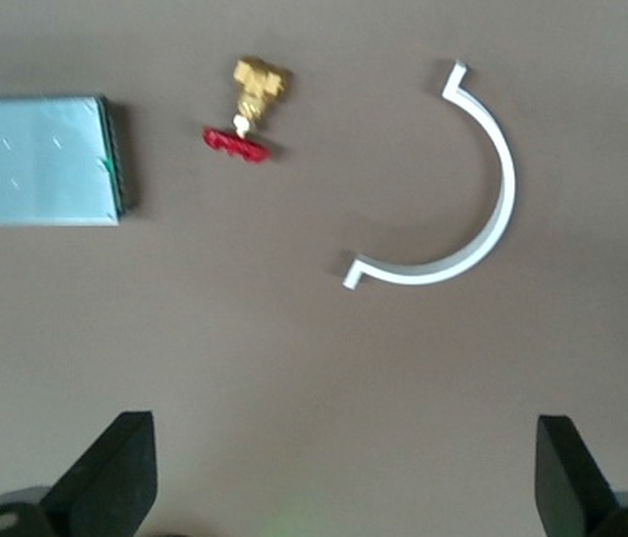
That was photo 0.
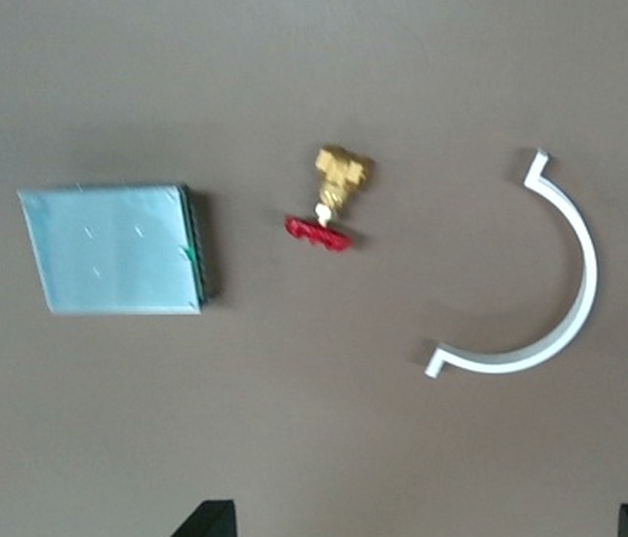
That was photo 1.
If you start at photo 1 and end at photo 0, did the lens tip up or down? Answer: down
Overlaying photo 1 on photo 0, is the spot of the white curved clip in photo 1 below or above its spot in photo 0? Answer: below
